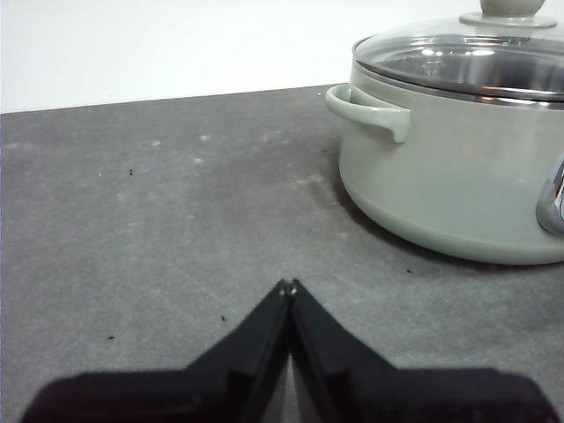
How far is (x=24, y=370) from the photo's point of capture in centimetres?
24.1

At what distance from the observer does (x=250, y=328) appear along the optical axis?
96mm

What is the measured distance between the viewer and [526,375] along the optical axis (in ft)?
0.771

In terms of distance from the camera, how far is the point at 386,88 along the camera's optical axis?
286mm

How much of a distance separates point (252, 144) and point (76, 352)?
34.2 centimetres

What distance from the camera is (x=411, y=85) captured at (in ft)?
0.885

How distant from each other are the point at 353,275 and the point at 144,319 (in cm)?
15.5

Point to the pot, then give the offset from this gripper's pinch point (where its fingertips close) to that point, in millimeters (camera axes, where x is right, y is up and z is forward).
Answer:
(458, 176), offset (114, 54, 148)

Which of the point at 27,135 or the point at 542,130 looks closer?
the point at 542,130

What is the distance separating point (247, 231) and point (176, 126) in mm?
296

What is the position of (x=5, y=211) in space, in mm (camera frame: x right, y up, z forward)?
(-276, 1, 392)

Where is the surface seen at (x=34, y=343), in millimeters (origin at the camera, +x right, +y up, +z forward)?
(-163, -84, 258)

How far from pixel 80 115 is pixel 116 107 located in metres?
0.058

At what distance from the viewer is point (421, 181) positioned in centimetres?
28.8

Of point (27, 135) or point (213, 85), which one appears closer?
point (27, 135)

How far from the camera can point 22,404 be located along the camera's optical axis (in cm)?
22.2

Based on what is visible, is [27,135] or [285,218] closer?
[285,218]

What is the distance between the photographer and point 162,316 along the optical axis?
0.907 feet
